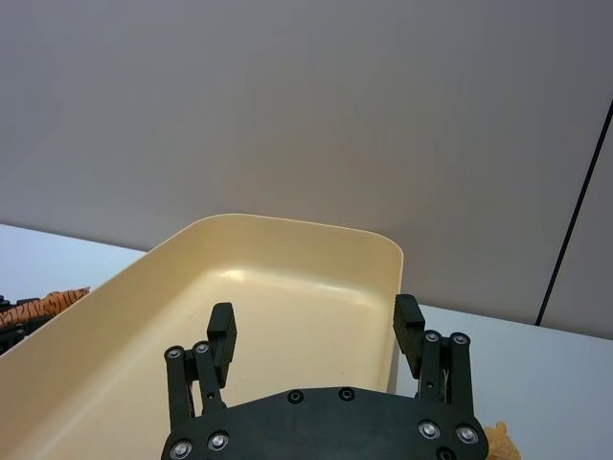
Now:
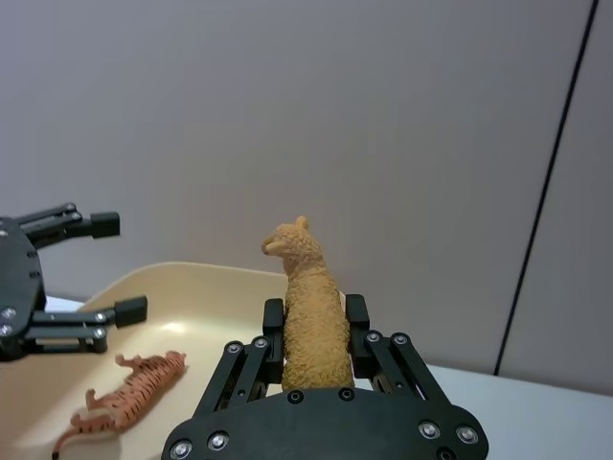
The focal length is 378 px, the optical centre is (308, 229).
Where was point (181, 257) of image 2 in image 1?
[240, 210]
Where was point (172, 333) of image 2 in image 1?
[232, 279]
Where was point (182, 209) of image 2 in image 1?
[244, 164]
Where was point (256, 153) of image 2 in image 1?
[317, 109]
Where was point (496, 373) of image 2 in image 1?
[538, 324]
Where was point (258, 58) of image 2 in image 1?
[324, 17]
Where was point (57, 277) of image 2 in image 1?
[124, 230]
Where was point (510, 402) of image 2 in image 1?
[553, 348]
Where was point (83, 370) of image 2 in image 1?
[160, 305]
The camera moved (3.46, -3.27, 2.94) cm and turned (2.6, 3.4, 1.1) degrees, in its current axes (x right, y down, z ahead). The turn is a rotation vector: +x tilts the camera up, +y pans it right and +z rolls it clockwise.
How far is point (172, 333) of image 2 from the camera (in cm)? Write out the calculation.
Same point in image 1: (232, 279)
Lens distortion: small
With the camera's turn undone = (232, 279) rotated by (-2.6, -3.4, -1.1) degrees = (209, 299)
Disparity in x = 209 − 172 = 37 px
Pixels from centre = 209 − 308 = -99 px
Depth = (focal length × move right − pixels from centre × move ahead) ÷ disparity = (378 × 3.46 − (-99) × 2.94) ÷ 37 = (1307.88 − (-291.06)) ÷ 37 = 1598.94 ÷ 37 = 43.2 cm
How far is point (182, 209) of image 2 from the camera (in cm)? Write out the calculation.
Same point in image 1: (244, 164)
Lens distortion: small
With the camera's turn undone = (244, 164) rotated by (-2.6, -3.4, -1.1) degrees = (220, 182)
Disparity in x = 220 − 182 = 38 px
Pixels from centre = 220 − 308 = -88 px
Depth = (focal length × move right − pixels from centre × move ahead) ÷ disparity = (378 × 3.46 − (-88) × 2.94) ÷ 38 = (1307.88 − (-258.72)) ÷ 38 = 1566.6 ÷ 38 = 41.2 cm
